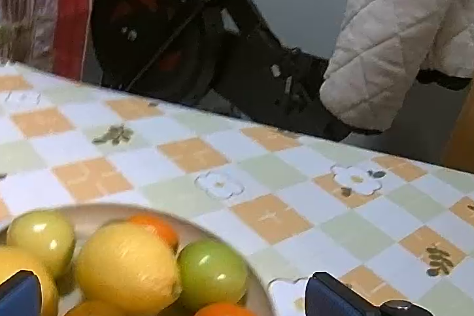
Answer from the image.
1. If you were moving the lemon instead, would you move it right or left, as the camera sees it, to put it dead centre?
right
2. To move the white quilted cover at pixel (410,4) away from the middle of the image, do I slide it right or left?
right
